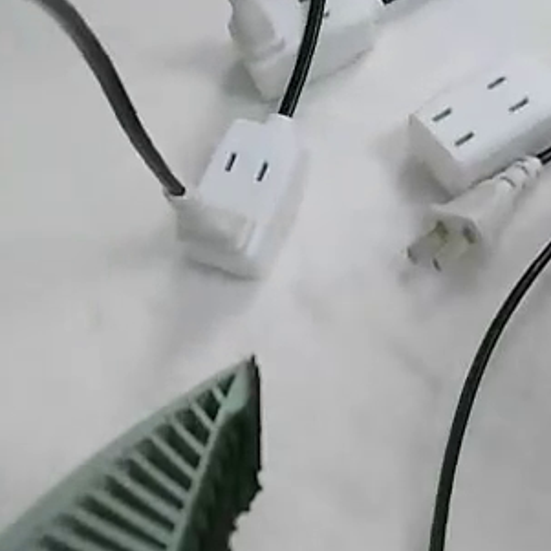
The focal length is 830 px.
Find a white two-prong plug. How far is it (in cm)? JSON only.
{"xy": [235, 222], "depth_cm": 27.4}
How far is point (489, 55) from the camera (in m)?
0.306
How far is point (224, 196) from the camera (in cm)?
27.8
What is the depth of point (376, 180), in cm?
29.1
